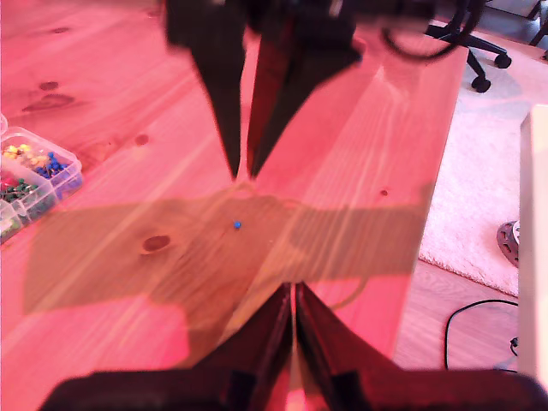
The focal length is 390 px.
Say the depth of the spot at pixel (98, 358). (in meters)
0.188 m, roughly.
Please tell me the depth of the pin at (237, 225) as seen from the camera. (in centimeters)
It's 25.2 cm away.
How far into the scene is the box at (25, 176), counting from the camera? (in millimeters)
The box at (25, 176) sits about 244 mm away.
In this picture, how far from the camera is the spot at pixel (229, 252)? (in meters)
It's about 0.238 m away.
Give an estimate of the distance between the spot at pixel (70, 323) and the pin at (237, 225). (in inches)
About 4.2 in.
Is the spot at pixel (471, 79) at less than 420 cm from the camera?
yes
